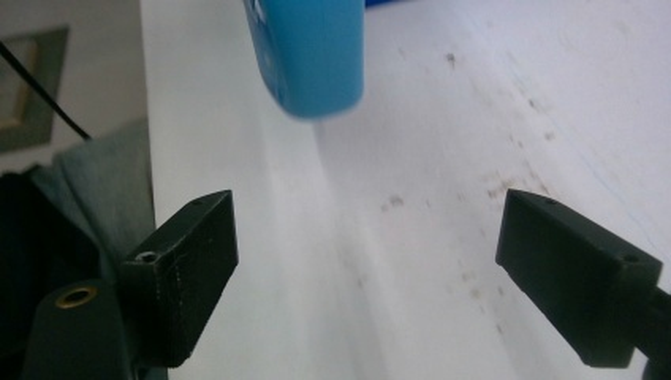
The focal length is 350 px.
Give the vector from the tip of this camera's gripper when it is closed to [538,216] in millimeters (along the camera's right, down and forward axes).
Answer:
(41, 0, -29)

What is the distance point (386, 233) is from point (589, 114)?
18.2cm

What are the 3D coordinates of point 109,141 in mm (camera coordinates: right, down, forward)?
(-251, -53, 382)

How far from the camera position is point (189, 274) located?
0.073 metres

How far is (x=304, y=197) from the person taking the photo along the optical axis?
0.785ft

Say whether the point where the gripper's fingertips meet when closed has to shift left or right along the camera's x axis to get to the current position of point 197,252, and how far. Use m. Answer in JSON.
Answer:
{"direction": "left", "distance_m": 0.040}

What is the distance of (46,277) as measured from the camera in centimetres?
27.4

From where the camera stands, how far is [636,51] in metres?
0.283

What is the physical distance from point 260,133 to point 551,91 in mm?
231

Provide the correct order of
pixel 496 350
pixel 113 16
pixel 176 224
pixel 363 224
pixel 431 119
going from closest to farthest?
pixel 176 224
pixel 496 350
pixel 363 224
pixel 431 119
pixel 113 16

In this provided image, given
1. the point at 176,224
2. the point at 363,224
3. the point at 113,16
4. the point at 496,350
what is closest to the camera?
the point at 176,224

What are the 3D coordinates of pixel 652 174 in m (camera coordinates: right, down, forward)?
(0.215, -0.010, 0.231)

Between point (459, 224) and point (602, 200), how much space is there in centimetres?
9.6

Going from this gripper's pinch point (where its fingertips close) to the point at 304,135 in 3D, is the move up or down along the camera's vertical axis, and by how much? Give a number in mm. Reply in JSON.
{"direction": "up", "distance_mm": 48}

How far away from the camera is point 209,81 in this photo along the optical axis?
29.7 cm

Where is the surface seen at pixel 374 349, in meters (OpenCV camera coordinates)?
(0.022, 0.090, 0.192)

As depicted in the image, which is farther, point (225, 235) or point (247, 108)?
point (247, 108)

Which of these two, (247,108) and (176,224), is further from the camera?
(247,108)

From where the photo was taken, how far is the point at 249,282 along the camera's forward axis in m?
0.214

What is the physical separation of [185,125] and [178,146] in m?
0.020

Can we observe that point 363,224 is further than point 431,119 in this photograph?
No

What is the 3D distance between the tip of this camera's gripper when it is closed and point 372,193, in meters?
0.126

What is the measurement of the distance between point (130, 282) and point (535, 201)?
0.093 m

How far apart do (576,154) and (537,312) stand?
4.71 inches

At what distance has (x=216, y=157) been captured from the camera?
10.21 inches

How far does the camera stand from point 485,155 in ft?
0.806

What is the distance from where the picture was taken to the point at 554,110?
26.1 cm
